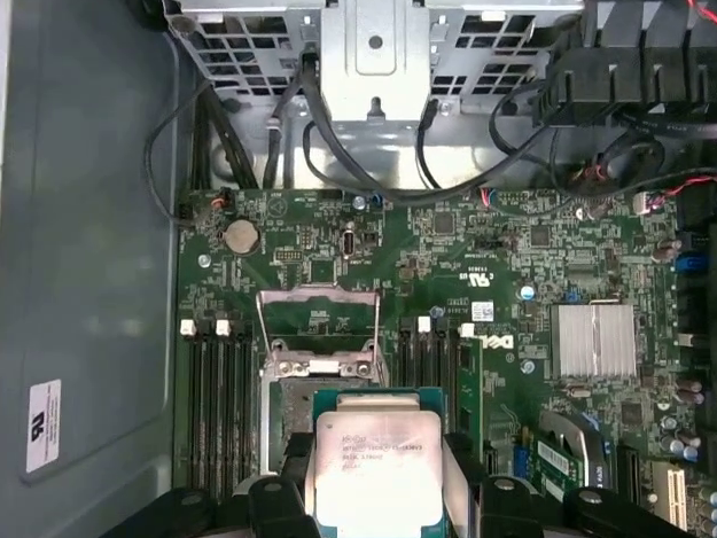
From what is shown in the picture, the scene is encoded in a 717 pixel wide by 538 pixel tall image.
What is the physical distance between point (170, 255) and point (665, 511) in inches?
12.67

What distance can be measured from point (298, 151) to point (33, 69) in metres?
0.165

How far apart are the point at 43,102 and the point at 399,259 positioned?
0.618ft

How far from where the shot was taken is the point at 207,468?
265 mm

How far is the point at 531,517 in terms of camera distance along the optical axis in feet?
0.311

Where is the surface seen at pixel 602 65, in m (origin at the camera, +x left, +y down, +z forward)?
(-0.112, -0.093, 0.208)

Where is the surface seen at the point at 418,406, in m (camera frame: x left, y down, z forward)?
(-0.021, 0.048, 0.160)

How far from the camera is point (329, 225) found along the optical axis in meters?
0.279

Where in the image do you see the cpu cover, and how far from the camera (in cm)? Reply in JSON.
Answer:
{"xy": [322, 363], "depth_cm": 26.4}

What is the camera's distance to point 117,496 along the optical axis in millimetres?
213

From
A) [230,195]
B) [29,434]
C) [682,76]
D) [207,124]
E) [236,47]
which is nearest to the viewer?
[29,434]

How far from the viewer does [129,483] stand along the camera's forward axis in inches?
8.82

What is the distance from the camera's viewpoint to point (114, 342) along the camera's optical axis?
0.209 m

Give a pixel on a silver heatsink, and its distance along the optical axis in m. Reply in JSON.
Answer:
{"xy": [597, 341], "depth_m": 0.262}

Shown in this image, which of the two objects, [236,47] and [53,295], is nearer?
[53,295]

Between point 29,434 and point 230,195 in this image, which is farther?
point 230,195

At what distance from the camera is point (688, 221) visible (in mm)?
274

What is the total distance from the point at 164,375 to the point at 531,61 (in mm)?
273

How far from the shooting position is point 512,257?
27.6 cm
